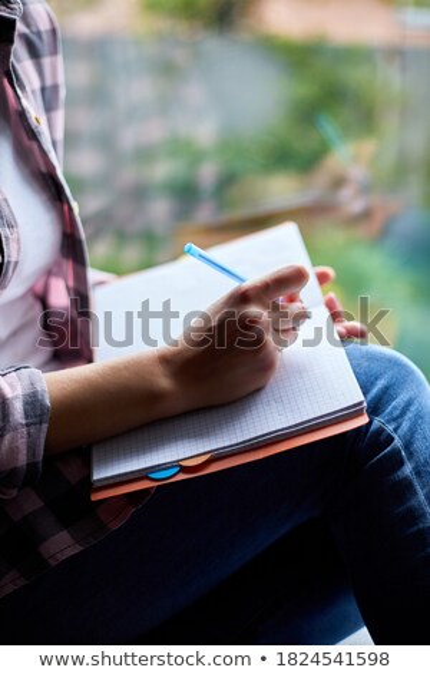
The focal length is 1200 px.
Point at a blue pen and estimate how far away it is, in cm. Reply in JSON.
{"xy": [212, 263], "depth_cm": 85.2}
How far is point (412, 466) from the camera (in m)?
0.784
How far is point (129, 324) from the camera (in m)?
0.920
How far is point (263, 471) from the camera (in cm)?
81.8
